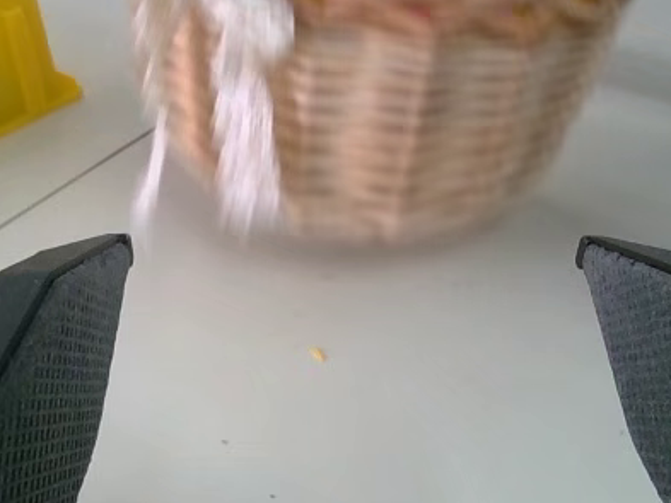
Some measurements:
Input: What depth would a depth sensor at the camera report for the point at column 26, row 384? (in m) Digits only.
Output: 0.067
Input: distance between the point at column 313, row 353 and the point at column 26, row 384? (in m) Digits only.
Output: 0.188
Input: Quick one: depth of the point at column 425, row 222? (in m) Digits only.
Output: 0.249
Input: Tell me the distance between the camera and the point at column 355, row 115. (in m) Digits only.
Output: 0.215
